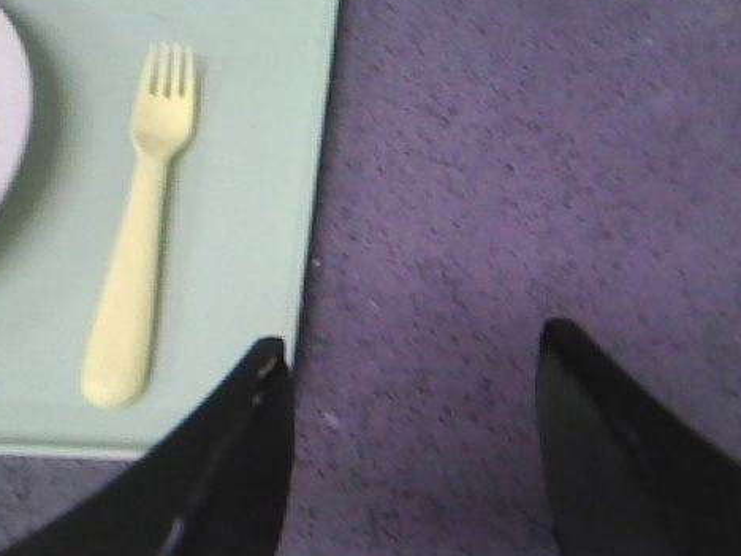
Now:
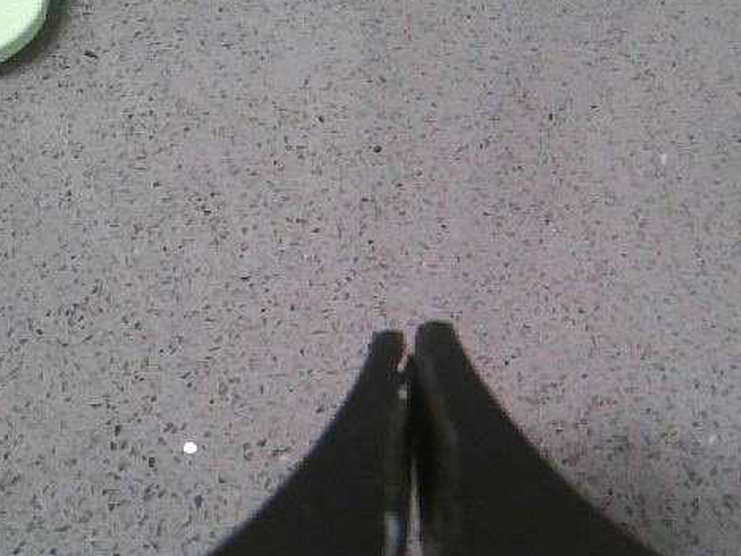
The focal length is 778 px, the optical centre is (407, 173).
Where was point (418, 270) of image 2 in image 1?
out of view
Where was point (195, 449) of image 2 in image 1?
out of view
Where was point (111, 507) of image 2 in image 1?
out of view
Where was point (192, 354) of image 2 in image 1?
out of view
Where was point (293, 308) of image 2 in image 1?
out of view
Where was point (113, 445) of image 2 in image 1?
out of view
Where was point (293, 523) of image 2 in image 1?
on the gripper
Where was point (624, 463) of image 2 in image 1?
out of view
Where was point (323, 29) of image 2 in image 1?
hidden
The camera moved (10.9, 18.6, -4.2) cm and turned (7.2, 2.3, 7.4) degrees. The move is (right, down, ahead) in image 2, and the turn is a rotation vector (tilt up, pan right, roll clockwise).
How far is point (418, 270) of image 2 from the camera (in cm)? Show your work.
Match in image 1: out of view, so can't triangulate
Depth ≈ 27.3 cm
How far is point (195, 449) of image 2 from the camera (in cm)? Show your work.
Match in image 1: out of view, so can't triangulate
Depth ≈ 23.2 cm
